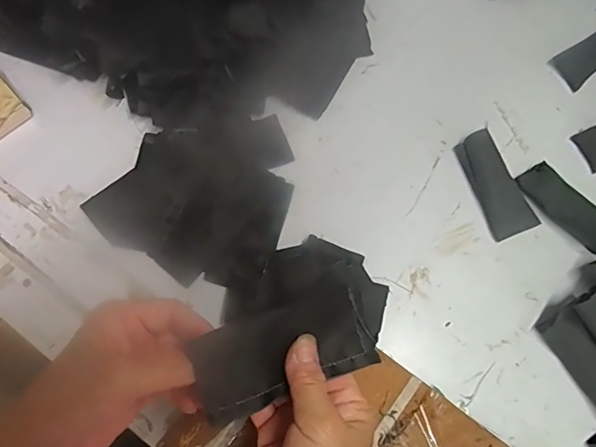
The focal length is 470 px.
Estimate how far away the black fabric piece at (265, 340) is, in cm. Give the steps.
Endpoints: (194, 378), (386, 299)
Actual span ~ 12.3 cm
Apparent span = sqrt((386 - 194)**2 + (378 - 299)**2) = 208 px
Depth = focal length * actual span / apparent span = 470 * 12.3 / 208 = 27.8 cm
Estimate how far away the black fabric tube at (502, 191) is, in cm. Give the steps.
Endpoints: (464, 139), (519, 233)
Actual span ~ 10.5 cm
Apparent span = sqrt((519 - 464)**2 + (233 - 139)**2) = 109 px
Depth = focal length * actual span / apparent span = 470 * 10.5 / 109 = 45.3 cm
